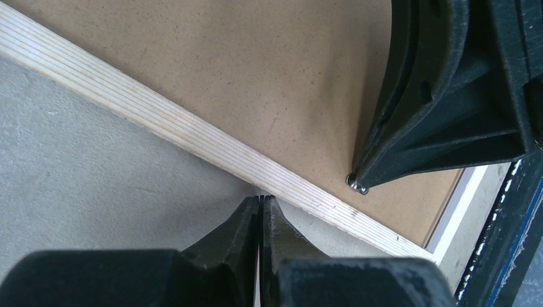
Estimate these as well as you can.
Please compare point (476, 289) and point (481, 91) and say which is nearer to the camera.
Point (481, 91) is in front.
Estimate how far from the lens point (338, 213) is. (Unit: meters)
It's about 0.160 metres away.
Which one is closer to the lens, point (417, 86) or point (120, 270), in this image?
point (120, 270)
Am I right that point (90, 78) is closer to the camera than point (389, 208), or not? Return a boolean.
true
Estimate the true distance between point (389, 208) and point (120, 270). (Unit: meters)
About 0.190 metres apart.
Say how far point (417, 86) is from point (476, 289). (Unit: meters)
They're about 0.293 metres apart.
